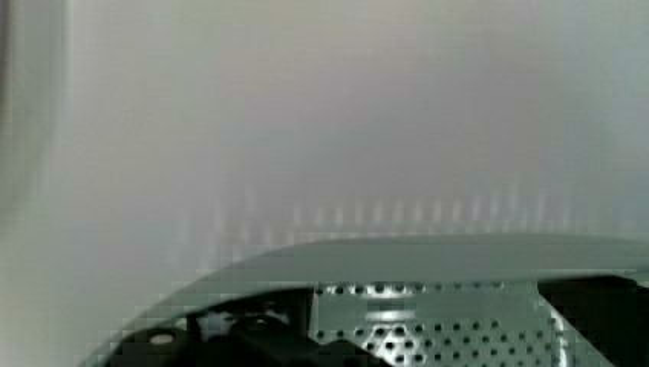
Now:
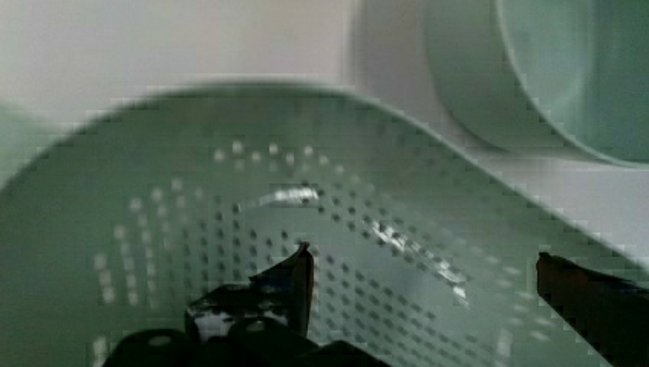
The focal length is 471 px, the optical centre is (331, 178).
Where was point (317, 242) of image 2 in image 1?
out of view
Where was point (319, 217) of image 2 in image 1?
out of view
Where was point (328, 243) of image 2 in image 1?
out of view
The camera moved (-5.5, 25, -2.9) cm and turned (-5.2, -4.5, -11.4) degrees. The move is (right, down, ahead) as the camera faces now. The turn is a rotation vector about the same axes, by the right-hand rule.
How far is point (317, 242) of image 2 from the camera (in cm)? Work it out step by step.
Match in image 1: out of view, so can't triangulate
Depth: about 22.4 cm
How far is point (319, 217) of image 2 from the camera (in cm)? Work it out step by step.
Match in image 1: out of view, so can't triangulate
Depth: about 22.5 cm
